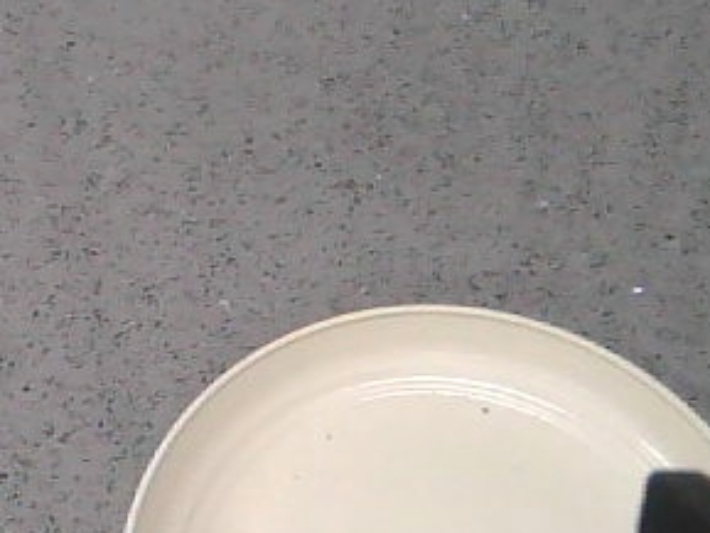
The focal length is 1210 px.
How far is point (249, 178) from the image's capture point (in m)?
0.500

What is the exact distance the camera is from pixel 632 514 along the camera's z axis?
393mm

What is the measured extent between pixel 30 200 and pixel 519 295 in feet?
0.658

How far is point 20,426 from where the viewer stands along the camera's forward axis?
42.3cm

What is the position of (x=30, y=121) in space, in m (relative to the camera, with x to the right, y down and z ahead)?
(-0.141, -0.063, 0.522)

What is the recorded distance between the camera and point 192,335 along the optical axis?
448 millimetres

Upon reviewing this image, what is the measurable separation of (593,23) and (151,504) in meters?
0.317

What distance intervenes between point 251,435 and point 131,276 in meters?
0.098

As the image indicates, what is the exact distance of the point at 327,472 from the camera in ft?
1.315

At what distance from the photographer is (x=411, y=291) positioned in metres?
0.462

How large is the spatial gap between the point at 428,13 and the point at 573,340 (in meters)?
0.214

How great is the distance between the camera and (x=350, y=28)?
0.563 m

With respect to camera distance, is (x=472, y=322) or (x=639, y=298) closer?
(x=472, y=322)

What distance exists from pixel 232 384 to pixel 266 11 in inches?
9.11

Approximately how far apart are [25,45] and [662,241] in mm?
294

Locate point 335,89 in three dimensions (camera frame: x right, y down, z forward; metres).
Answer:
(-0.009, -0.078, 0.536)

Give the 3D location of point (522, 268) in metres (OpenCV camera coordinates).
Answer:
(0.063, 0.001, 0.471)

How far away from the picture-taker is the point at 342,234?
481 mm

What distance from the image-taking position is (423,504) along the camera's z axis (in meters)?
0.396

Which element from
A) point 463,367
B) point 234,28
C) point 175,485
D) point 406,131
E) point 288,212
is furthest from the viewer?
point 234,28

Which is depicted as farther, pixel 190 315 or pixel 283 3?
pixel 283 3

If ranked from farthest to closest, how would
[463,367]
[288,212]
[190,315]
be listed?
[288,212]
[190,315]
[463,367]
